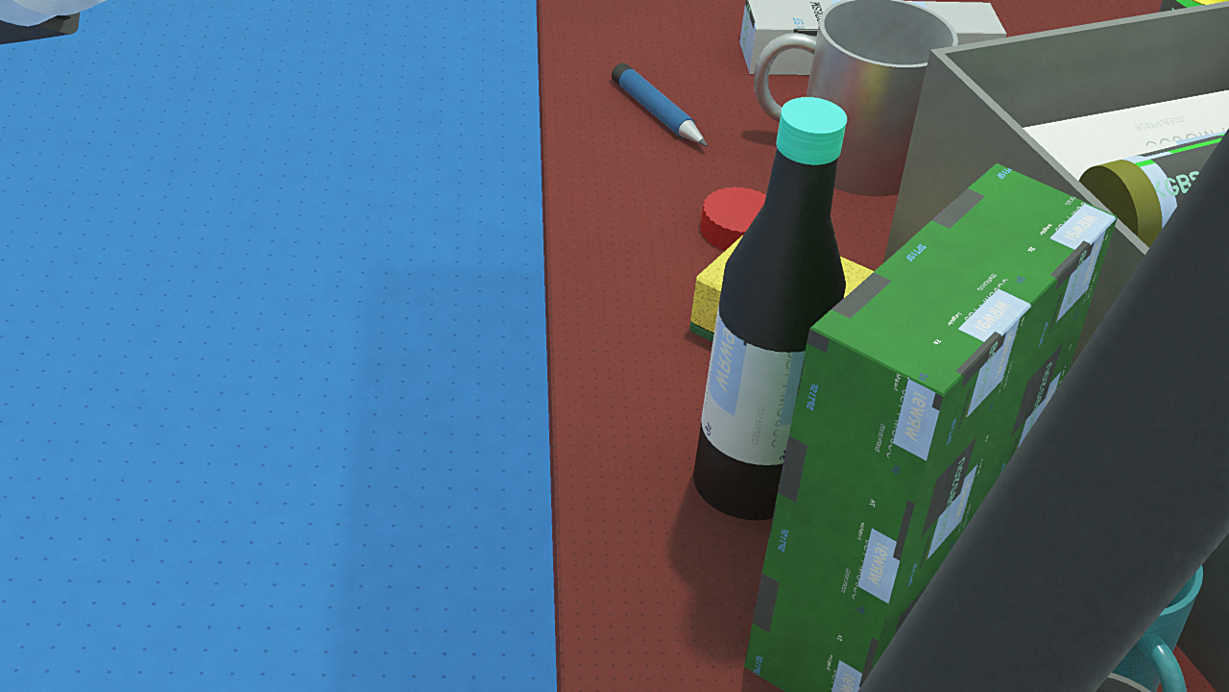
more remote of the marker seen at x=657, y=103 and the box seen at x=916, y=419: The marker.
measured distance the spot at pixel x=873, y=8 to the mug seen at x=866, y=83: 0.084 metres.
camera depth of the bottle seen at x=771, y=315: 0.853 metres.
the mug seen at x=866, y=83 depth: 1.130 metres.
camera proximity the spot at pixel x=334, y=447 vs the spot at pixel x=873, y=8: The spot at pixel x=873, y=8.
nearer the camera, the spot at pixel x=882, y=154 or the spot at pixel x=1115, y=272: The spot at pixel x=1115, y=272.
